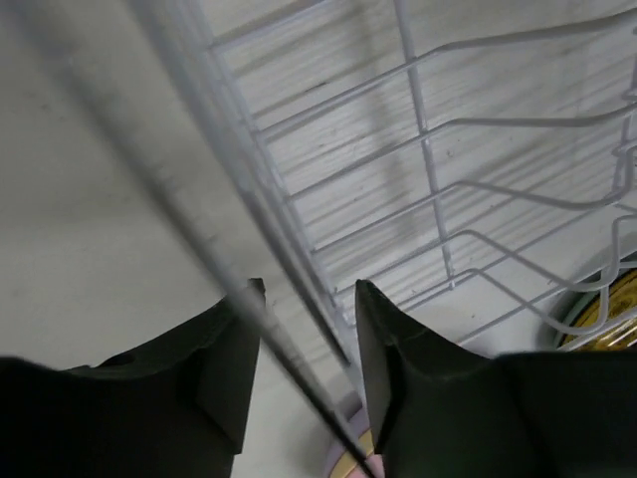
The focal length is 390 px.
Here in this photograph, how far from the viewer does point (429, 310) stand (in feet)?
0.894

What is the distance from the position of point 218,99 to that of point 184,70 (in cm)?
1.5

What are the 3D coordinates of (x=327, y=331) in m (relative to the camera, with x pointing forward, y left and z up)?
(0.248, -0.004, -0.055)

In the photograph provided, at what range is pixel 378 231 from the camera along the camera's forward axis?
0.215 metres

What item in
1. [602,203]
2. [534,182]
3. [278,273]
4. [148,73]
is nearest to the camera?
[148,73]

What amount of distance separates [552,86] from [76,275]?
9.73 inches

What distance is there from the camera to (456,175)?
8.29 inches

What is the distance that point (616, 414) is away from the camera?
0.030m

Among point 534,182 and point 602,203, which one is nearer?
point 534,182

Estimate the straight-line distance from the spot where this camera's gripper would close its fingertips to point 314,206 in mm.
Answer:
54

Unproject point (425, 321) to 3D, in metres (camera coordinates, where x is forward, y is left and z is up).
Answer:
(0.279, -0.075, -0.055)

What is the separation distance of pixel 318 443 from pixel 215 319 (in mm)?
270

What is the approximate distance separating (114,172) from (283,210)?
7.3 cm

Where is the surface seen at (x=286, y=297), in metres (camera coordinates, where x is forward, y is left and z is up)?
(0.219, 0.020, -0.029)

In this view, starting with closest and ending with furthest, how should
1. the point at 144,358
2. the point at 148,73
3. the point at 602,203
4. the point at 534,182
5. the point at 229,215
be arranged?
the point at 144,358, the point at 148,73, the point at 229,215, the point at 534,182, the point at 602,203

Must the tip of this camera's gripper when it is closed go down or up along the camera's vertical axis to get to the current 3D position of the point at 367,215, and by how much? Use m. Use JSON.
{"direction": "up", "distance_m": 0.031}

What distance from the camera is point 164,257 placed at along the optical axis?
17.9cm

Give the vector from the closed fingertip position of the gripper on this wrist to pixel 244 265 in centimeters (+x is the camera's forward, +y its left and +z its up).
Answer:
(4.7, 3.3, 0.6)

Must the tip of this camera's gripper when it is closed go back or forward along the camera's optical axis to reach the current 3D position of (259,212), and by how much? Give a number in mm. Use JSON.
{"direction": "forward", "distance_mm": 33}

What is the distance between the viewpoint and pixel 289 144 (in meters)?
0.168

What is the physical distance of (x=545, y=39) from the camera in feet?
0.591

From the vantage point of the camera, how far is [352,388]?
0.296 m

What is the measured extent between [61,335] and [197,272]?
0.070 metres

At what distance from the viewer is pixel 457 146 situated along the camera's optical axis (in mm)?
200

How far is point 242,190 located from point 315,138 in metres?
0.039

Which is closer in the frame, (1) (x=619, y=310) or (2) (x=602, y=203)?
(2) (x=602, y=203)
